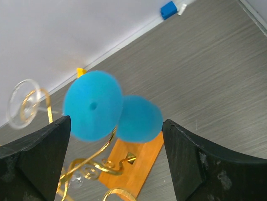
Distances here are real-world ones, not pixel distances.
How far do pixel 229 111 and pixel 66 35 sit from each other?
0.47 m

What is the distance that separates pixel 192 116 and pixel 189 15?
29.0cm

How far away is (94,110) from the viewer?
192 mm

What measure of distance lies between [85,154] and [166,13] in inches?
19.61

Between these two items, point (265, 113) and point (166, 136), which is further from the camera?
point (265, 113)

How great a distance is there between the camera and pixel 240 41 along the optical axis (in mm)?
471

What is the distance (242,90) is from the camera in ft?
1.48

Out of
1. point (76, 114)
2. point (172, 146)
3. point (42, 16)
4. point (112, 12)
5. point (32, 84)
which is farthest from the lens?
point (112, 12)

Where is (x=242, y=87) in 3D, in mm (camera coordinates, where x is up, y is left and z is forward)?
(30, -259, 452)

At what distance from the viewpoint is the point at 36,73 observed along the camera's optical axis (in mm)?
567

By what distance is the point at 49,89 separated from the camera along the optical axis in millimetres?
663

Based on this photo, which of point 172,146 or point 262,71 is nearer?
point 172,146

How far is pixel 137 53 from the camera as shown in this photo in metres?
0.57

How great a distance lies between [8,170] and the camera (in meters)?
0.06

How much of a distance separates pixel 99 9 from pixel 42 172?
1.519 feet

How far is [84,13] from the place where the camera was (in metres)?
0.45

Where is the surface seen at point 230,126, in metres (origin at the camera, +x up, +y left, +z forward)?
(-0.061, -0.228, 0.445)
